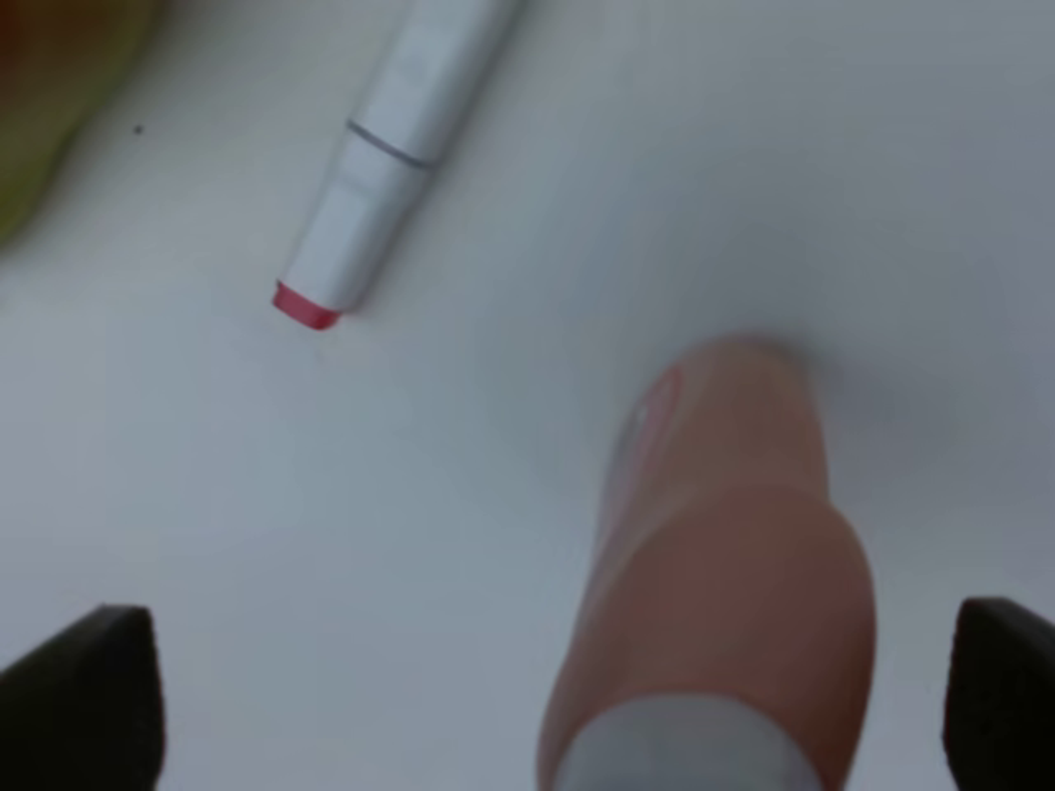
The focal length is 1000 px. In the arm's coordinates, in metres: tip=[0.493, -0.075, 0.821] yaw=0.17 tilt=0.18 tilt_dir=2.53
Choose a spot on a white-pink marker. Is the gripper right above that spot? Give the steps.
White-pink marker: at (404, 149)
Going straight down, the gripper lands at: (552, 648)
Error right in the image ≈ -0.033 m
Error up in the image ≈ 0.055 m
Image right, in the arm's axes = (cos(yaw), sin(yaw)) = (cos(0.17), sin(0.17)) = (0.986, 0.169)
Image up, in the arm's axes = (-sin(yaw), cos(yaw)) = (-0.169, 0.986)
Move = error right × image right + error up × image up = -0.033 × (0.986, 0.169) + 0.055 × (-0.169, 0.986) = (-0.042, 0.049) m
Goal = tip + move = (0.493, -0.075) + (-0.042, 0.049) = (0.451, -0.026) m
Distance to move = √((-0.042)² + 0.049²) = 0.065 m
Lined up (within 0.02 m)? 0.065 ≥ 0.02, so no
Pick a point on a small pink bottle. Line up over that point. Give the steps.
Small pink bottle: at (726, 577)
Going straight down, the gripper lands at: (552, 648)
Error right in the image ≈ 0.018 m
Error up in the image ≈ 0.012 m
Image right, in the arm's axes = (cos(yaw), sin(yaw)) = (cos(0.17), sin(0.17)) = (0.986, 0.169)
Image up, in the arm's axes = (-sin(yaw), cos(yaw)) = (-0.169, 0.986)
Move = error right × image right + error up × image up = 0.018 × (0.986, 0.169) + 0.012 × (-0.169, 0.986) = (0.016, 0.015) m
Goal = tip + move = (0.493, -0.075) + (0.016, 0.015) = (0.509, -0.060) m
Distance to move = √(0.016² + 0.015²) = 0.022 m
Lined up before the move (within 0.02 m)? 0.022 ≥ 0.02, so no
